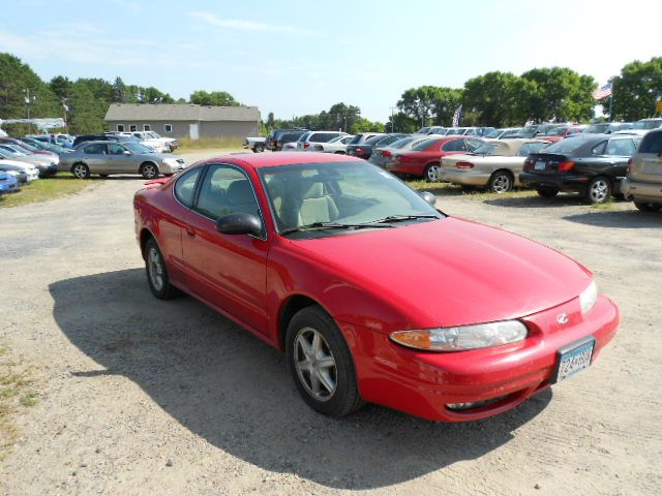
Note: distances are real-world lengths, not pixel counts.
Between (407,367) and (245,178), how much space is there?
2.14m

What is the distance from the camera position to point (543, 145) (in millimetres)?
14641

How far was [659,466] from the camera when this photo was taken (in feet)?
9.23

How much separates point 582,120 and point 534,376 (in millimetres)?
83849

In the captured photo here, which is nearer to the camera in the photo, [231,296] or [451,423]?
[451,423]

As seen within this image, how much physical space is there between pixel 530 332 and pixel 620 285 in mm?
3644

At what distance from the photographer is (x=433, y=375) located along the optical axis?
265cm

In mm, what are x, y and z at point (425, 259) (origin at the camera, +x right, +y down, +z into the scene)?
(580, 73, 3285)

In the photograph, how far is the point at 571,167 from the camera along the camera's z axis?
1154 centimetres

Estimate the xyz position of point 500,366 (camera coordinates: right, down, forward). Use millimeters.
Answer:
(843, 590, 2670)

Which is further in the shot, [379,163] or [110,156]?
[110,156]

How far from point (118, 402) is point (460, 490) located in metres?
2.25

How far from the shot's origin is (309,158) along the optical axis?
4539 millimetres

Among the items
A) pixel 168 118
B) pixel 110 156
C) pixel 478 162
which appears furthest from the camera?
pixel 168 118

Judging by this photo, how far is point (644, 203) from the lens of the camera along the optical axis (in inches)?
399

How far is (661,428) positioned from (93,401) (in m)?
3.56

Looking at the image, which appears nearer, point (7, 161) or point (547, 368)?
point (547, 368)

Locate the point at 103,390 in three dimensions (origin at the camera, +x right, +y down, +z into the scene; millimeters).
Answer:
(-1583, 991, 3734)

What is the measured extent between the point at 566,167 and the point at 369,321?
33.4ft

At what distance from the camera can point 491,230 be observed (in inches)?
163

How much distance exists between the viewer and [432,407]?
2.72m

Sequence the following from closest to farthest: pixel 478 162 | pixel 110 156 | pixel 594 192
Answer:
pixel 594 192
pixel 478 162
pixel 110 156

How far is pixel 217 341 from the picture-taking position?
4535mm
